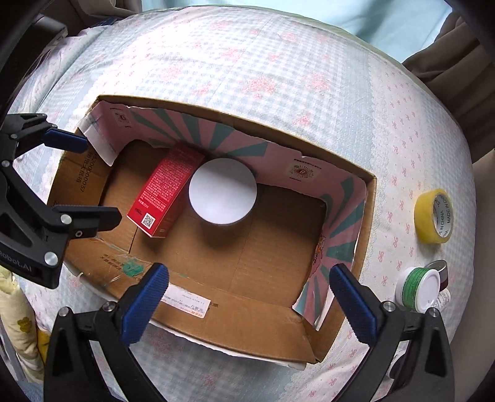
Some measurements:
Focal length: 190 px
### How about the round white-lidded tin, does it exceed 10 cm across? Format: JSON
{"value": false}

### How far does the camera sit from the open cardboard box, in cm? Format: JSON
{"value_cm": 16.3}

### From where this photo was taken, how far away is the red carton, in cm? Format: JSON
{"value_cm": 18.4}

